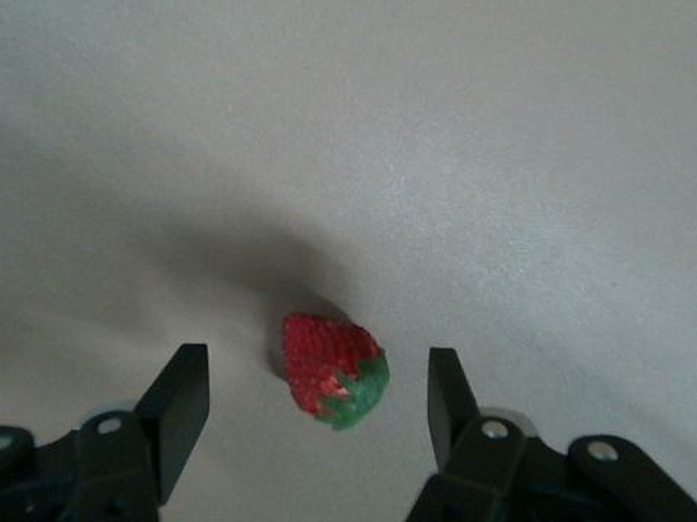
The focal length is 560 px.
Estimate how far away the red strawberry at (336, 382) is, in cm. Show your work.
True size ≈ 3.2 cm
Endpoints: (336, 320), (336, 428)
Size in pixels = 428 − 320 = 108 px
Depth = focal length × true size ÷ size in pixels = 560 × 3.2 ÷ 108 = 16.6 cm
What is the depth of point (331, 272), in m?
0.19
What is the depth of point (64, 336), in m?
0.17
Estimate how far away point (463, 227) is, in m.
0.20
